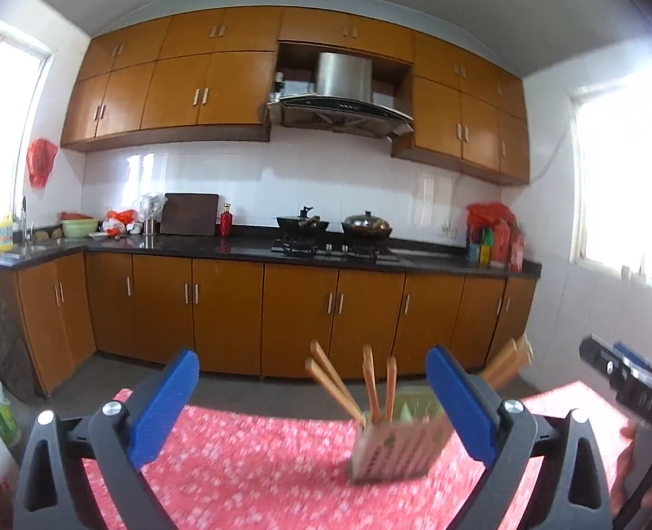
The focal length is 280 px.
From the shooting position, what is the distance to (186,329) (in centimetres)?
135.8

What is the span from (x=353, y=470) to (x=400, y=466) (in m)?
0.067

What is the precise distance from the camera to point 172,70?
1.237 m

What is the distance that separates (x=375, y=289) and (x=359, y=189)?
81.2 centimetres

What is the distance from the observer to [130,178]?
1667 millimetres

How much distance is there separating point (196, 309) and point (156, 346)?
39.0 cm

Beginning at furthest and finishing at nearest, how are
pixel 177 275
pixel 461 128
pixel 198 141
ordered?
1. pixel 198 141
2. pixel 461 128
3. pixel 177 275

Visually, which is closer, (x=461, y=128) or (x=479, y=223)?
(x=461, y=128)

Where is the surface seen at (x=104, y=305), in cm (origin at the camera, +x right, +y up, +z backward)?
(-133.1, -23.2, -125.9)

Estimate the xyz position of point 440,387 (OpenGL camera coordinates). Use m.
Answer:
(0.046, -0.048, -0.096)

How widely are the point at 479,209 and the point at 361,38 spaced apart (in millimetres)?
1559

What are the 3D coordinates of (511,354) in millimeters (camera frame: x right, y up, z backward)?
(206, -96, -243)

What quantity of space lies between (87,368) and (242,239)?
4.459 ft

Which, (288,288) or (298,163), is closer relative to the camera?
(288,288)

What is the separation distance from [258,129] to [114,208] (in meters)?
1.322

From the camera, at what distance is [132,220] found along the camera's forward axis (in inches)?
64.89

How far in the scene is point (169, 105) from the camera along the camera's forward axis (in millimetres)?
1292

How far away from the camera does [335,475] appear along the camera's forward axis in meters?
0.324

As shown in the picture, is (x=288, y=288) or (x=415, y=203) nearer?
(x=288, y=288)

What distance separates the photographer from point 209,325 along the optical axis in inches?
54.02

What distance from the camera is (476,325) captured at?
1.617m

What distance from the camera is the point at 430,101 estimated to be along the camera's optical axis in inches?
59.55

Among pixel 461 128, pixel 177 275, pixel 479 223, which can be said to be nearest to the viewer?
pixel 177 275
